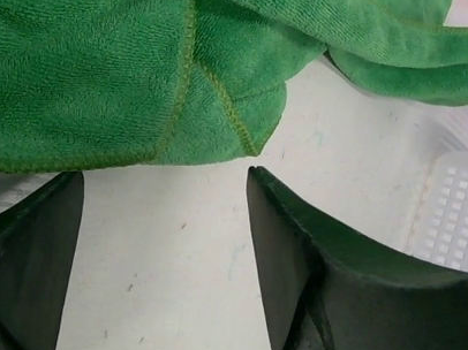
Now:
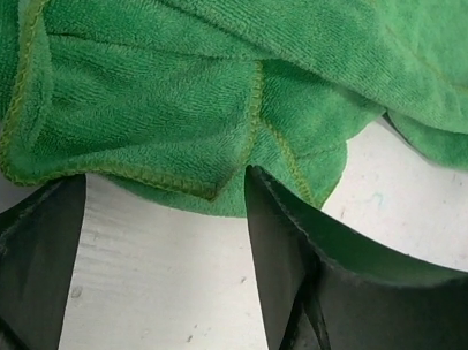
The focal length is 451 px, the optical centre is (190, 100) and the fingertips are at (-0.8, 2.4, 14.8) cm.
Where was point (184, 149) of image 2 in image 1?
[115, 96]
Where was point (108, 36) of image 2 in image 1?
out of view
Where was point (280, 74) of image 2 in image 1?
[215, 12]
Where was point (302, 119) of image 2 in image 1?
[238, 59]
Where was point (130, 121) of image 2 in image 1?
[50, 67]
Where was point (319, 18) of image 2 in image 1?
out of view
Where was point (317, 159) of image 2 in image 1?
[255, 101]
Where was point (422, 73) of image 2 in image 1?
[363, 7]
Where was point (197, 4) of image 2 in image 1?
out of view
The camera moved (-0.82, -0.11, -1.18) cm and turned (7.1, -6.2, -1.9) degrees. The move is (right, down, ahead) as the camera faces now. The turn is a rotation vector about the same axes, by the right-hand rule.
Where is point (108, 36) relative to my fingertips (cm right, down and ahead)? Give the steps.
Match in image 1: out of view, so can't triangulate
Depth ≈ 13.9 cm
Right of the camera = (x - centre x) × depth / focal length = (108 - 190) × 13.9 / 451 = -2.5 cm
Down from the camera = (y - centre y) × depth / focal length = (36 - 100) × 13.9 / 451 = -2.0 cm
From the fingertips = (right, down, depth) - fingertips = (-2.5, -2.0, 13.9) - (-0.8, 2.4, 14.8) = (-1.7, -4.4, -0.9) cm
Between the fingers? no
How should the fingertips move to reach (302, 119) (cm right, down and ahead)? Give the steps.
Match in image 1: (238, 59)
Lens distortion: small
Corrected for the turn = (238, 59) rotated by (-7.1, 6.2, 1.9) degrees = (288, 117)
Shift in x = 288 - 302 = -14 px
Pixels from centre = 288 - 190 = 98 px
Depth = (focal length × move right - pixels from centre × move ahead) / shift = (451 × (-0.82) - 98 × (-1.18)) / (-14) = (-369.82 - (-115.64)) / (-14) = -254.18 / (-14) = 18.2 cm
Right of the camera = (x - centre x) × depth / focal length = (302 - 190) × 18.2 / 451 = 4.5 cm
Down from the camera = (y - centre y) × depth / focal length = (119 - 100) × 18.2 / 451 = 0.8 cm
From the fingertips = (right, down, depth) - fingertips = (4.5, 0.8, 18.2) - (-0.8, 2.4, 14.8) = (5.3, -1.6, 3.4) cm
Between the fingers? no
